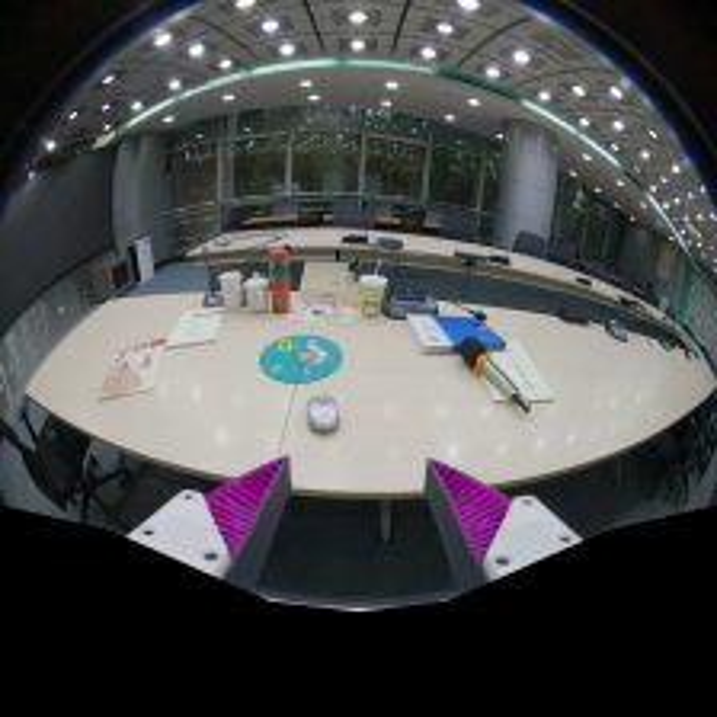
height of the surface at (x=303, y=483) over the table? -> It's 0 centimetres up.
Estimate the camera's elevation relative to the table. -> The camera is at 42 centimetres.
